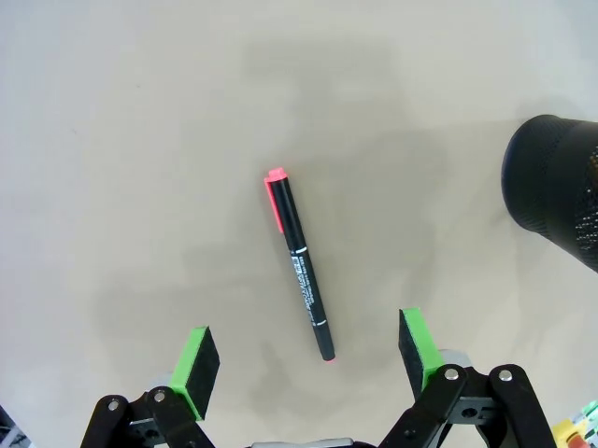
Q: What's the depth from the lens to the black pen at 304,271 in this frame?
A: I'd say 7.9 inches.
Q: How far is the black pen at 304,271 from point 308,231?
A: It comes to 0.9 inches.
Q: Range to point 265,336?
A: 8.9 inches from the camera.
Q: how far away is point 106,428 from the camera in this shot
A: Depth: 3.0 inches.
